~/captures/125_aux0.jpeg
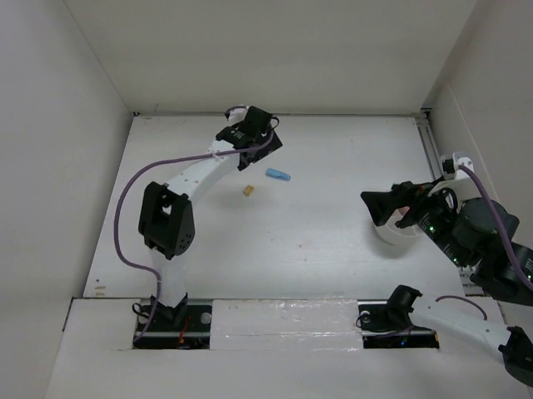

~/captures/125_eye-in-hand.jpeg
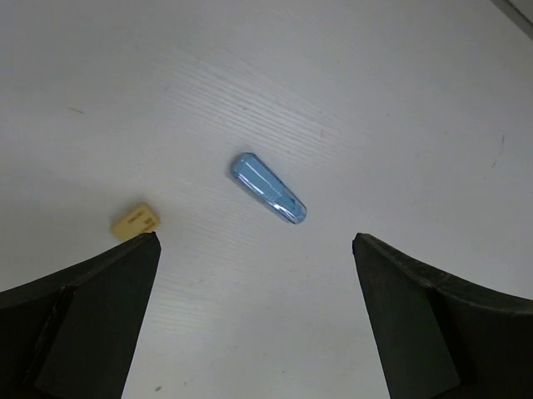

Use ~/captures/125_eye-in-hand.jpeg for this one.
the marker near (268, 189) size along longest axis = 8.5 cm
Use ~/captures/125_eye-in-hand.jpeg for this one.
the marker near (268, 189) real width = 2.6 cm
